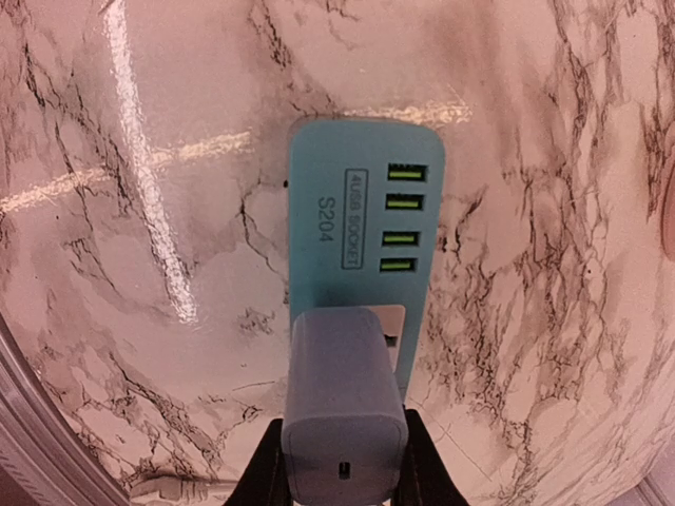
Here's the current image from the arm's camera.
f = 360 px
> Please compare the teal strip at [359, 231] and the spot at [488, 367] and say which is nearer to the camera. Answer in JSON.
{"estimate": "teal strip at [359, 231]"}
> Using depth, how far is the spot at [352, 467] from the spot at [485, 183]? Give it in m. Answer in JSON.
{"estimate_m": 0.123}
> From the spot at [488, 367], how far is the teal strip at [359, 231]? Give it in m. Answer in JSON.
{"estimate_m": 0.133}
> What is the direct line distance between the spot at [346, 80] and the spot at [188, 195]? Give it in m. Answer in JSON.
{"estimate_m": 0.074}
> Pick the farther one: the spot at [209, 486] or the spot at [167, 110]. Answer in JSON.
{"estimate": "spot at [209, 486]"}
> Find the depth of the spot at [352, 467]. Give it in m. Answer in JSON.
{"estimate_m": 0.072}
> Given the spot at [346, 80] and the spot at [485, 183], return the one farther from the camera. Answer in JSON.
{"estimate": "spot at [485, 183]"}
